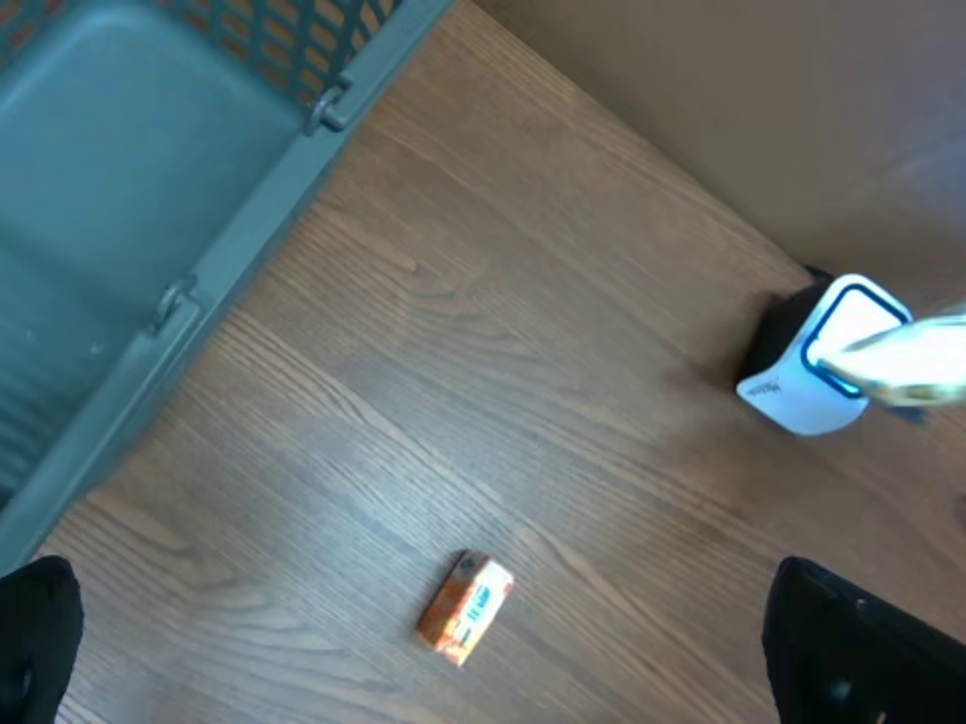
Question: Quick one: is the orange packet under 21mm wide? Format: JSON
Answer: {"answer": false}

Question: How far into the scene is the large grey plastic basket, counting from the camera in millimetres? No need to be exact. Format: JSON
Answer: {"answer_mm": 489}

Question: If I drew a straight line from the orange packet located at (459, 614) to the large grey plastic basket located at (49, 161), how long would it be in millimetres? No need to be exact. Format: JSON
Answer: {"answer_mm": 452}

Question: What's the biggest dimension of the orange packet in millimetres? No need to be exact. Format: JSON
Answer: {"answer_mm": 73}

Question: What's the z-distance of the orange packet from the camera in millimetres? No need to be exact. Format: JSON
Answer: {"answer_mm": 462}

